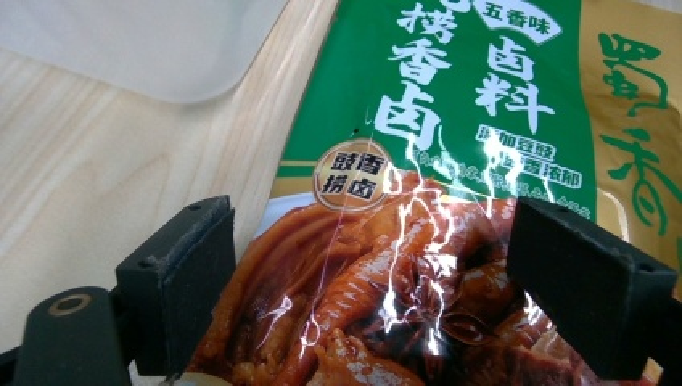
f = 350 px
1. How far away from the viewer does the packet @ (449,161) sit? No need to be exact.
12 cm.
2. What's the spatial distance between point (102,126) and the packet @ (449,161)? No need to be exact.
Best guess: 12 cm.
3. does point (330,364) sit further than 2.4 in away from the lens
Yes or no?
Yes
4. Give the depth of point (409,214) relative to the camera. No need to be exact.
Close to 11 cm.
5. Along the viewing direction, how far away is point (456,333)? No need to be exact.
Its depth is about 9 cm.
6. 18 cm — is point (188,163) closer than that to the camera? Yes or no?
Yes
